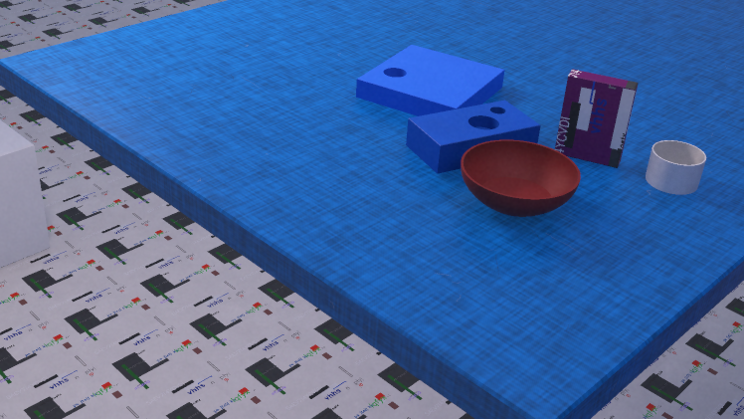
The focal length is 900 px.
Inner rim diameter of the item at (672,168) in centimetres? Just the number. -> 4.1
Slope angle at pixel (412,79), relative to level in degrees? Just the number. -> 1
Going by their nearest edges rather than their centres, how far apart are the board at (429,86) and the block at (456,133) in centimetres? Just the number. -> 1.3
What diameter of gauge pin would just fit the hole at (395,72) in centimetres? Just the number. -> 2.3
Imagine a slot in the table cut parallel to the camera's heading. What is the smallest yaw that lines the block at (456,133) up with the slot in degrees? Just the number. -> 61
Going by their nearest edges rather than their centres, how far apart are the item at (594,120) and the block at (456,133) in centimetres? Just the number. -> 1.5
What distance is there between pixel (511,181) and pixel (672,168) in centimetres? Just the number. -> 13.1
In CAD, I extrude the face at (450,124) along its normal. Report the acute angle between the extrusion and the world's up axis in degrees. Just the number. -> 0
